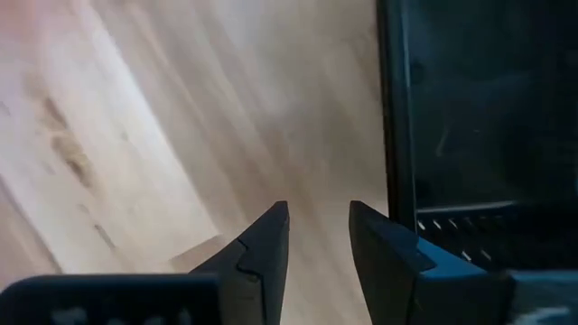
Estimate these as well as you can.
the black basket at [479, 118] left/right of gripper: right
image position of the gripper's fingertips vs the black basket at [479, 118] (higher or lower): lower
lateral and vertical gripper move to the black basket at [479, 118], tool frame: right: 0.082m / up: 0.025m
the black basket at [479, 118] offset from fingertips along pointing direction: 0.049m
